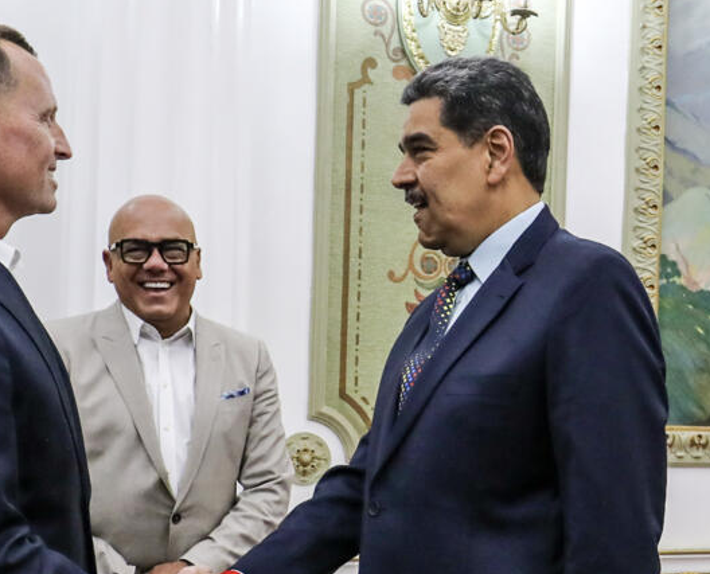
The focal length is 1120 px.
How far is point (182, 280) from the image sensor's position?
9.64 ft

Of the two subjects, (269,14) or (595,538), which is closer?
(595,538)

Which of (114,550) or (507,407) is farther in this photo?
(114,550)

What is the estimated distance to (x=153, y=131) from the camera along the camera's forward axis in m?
3.36

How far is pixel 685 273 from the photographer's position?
14.6 ft

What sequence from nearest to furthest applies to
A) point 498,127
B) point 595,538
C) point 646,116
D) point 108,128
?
point 595,538
point 498,127
point 108,128
point 646,116

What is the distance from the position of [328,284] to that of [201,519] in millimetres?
1256

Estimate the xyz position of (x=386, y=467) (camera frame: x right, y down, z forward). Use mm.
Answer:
(53, 301, 1853)

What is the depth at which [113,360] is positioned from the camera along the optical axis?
285cm

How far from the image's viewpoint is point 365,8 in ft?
13.1

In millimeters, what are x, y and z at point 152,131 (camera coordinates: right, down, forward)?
(-603, -463, 3358)

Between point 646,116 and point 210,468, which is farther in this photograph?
point 646,116

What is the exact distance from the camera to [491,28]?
4155 mm

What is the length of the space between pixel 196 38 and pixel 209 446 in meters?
1.30

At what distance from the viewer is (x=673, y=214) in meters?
4.43

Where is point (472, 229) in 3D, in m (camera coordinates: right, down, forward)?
(0.20, -0.10, 1.95)

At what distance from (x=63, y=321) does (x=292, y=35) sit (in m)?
1.43

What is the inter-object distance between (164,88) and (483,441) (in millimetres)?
1999

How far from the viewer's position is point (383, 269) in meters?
3.97

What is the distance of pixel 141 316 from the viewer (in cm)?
293

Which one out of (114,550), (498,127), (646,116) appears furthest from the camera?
(646,116)

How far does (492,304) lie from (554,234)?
17 centimetres

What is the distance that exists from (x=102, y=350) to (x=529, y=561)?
1.51m
